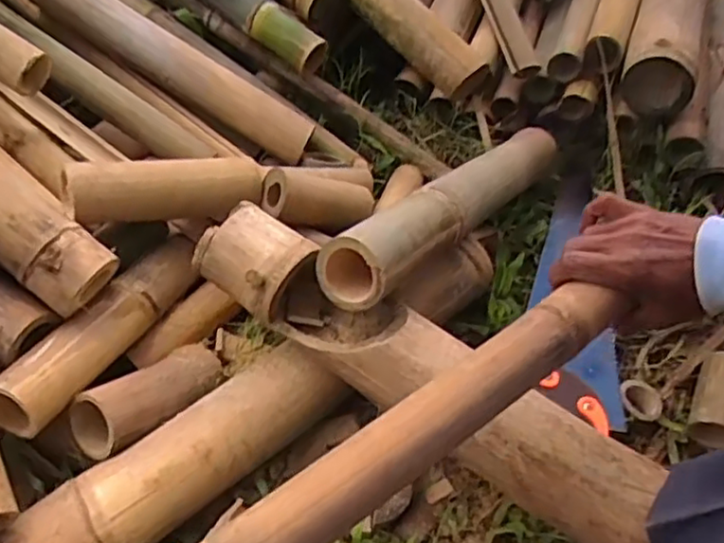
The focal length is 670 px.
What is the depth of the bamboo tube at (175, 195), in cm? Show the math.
Endpoints: (64, 194), (262, 187)
Real span ≈ 21.4 cm
Span in pixels = √((262 - 64)² + (194 - 187)²) = 198 px
Distance from the camera = focal length × real span / span in pixels = 670 × 21.4 / 198 = 72.4 cm
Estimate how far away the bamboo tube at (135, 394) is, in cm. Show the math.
Endpoints: (74, 440), (214, 352)
Real span ≈ 16.2 cm
Span in pixels = √((214 - 74)² + (440 - 352)²) = 165 px
Distance from the camera = focal length × real span / span in pixels = 670 × 16.2 / 165 = 65.8 cm
